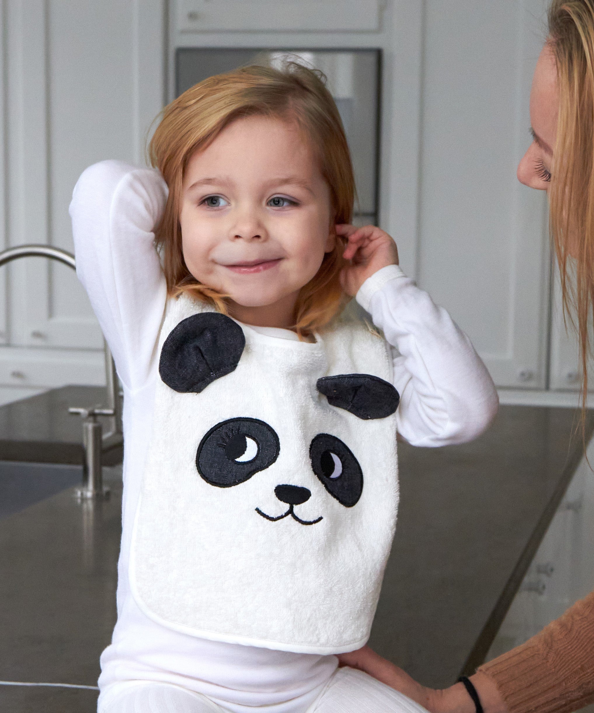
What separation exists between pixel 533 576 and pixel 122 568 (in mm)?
789

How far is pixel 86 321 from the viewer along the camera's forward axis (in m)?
3.11

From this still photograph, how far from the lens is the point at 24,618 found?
932 millimetres

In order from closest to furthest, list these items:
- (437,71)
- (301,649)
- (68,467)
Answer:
(301,649) < (68,467) < (437,71)

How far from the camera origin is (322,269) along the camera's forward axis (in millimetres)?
958

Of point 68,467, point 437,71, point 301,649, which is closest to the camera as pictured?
point 301,649

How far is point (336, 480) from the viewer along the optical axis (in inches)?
32.4

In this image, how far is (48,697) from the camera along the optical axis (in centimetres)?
78

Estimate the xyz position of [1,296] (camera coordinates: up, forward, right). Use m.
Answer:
(0.23, 3.14, -1.15)

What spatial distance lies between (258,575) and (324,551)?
0.23ft

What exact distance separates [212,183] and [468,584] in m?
0.62

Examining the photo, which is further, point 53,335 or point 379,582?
point 53,335

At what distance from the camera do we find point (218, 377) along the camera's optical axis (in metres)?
0.82

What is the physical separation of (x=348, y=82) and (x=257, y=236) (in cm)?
223

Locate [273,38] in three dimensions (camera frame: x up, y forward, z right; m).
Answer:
(1.14, 2.89, -0.08)

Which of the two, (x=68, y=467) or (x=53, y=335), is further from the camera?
(x=53, y=335)

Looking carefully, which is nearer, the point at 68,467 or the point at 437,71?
the point at 68,467

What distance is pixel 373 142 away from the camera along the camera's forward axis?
2873 mm

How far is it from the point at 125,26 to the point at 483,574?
2.55 meters

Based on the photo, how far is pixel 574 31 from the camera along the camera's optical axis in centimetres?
77

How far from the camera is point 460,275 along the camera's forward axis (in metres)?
2.92

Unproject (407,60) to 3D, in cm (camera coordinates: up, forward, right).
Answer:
(103, 282, 39)

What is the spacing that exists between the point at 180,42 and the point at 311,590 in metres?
2.61
